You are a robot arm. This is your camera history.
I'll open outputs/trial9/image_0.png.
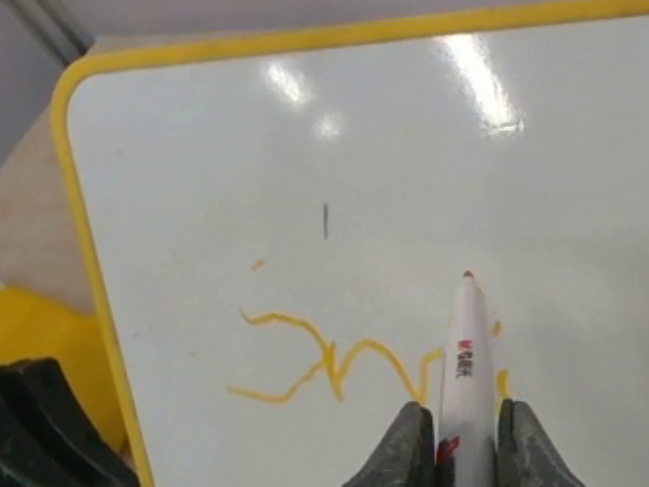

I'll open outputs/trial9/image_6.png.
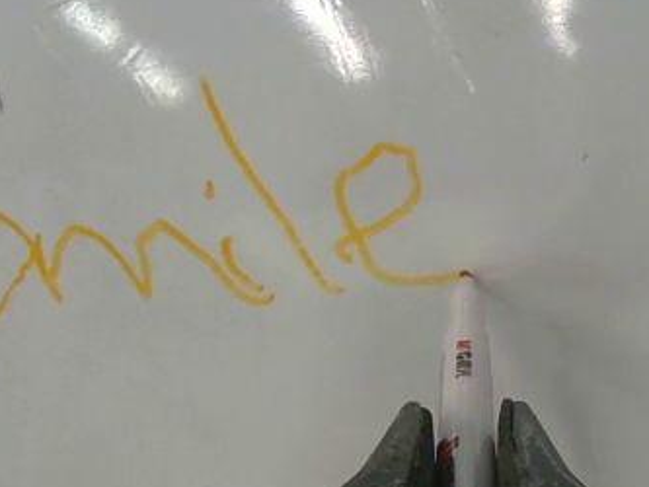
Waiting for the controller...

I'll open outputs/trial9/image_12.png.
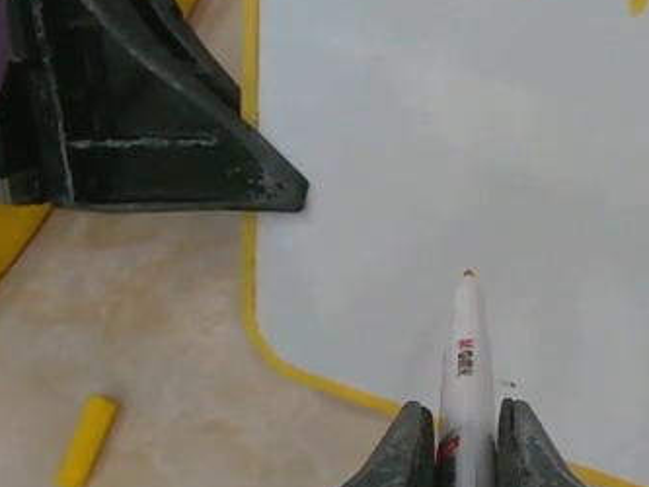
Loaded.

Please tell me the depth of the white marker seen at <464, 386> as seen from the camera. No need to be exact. roughly 0.15 meters
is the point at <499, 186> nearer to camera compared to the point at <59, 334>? yes
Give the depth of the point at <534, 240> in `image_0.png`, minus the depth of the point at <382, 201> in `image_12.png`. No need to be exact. -0.06 meters
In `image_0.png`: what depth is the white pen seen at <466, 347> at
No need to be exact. roughly 0.17 meters
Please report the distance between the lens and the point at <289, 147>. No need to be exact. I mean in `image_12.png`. roughly 0.30 meters
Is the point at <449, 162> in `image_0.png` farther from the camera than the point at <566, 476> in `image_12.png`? yes
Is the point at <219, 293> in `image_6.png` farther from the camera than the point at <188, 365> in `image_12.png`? no
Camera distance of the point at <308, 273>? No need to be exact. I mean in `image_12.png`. roughly 0.32 meters
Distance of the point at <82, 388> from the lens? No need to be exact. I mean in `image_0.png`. roughly 0.51 meters
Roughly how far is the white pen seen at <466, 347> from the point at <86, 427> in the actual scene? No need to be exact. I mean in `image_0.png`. roughly 0.25 meters
